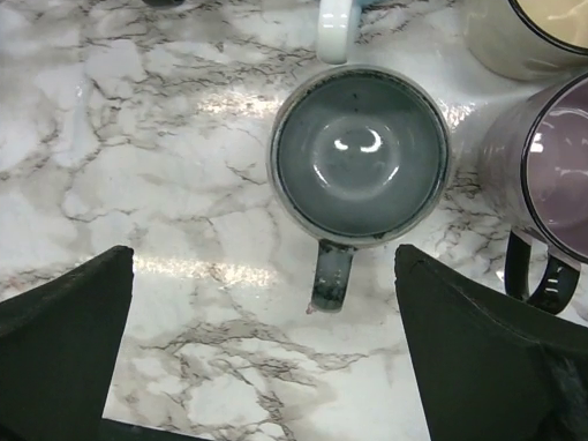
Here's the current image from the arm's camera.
Prompt: If the purple mug located at (563, 157) slid straight toward the gripper, which way would it move across this image, left or right?
[A] left [B] right
Response: A

Prompt: In a vertically flipped version of this photo, is the purple mug located at (563, 157) on the right or left?
[A] left [B] right
Response: B

